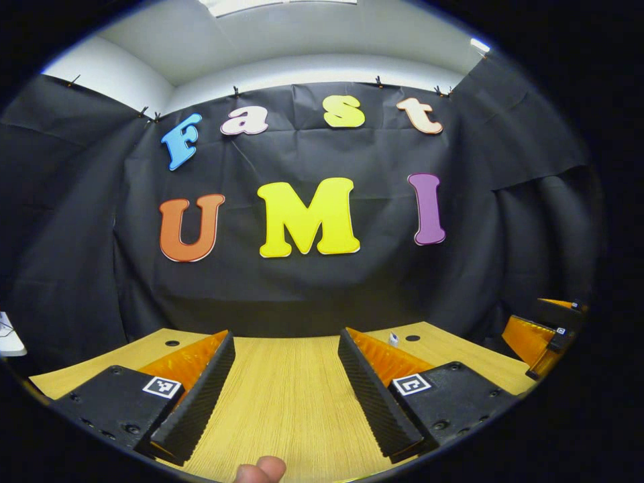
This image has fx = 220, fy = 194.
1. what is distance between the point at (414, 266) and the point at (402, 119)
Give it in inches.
Roughly 18.4 in
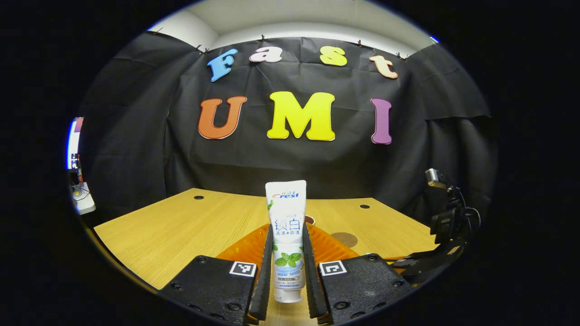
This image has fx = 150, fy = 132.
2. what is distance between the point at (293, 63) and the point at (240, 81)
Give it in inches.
Roughly 13.2 in
